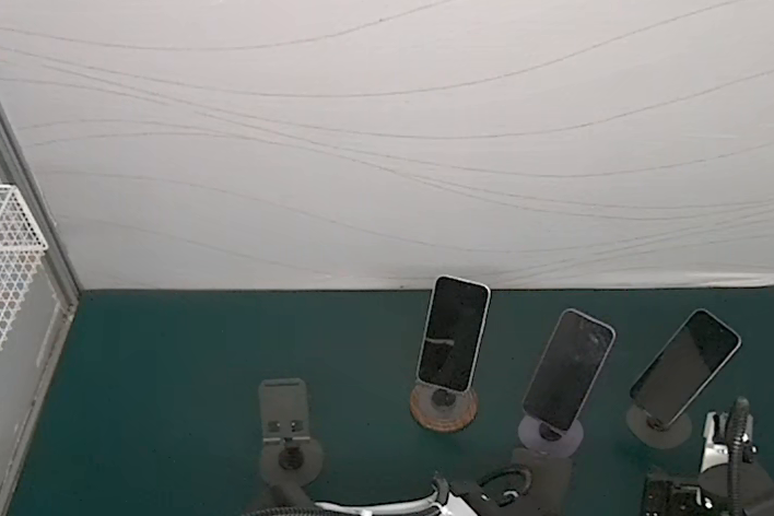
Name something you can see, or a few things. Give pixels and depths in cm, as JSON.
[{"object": "phone on wooden stand", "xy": [464, 302], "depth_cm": 100.8}, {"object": "grey round stand", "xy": [290, 459], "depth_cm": 105.8}, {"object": "wooden round stand", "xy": [441, 412], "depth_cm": 110.1}]
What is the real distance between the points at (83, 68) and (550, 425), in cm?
73.2
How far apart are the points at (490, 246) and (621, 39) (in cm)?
34.5
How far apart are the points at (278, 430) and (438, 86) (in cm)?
47.8
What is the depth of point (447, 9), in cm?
92.7
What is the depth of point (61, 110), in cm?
103.1
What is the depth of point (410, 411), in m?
1.094
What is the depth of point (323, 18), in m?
0.935
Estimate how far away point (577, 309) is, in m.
0.993
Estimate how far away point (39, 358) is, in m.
1.197
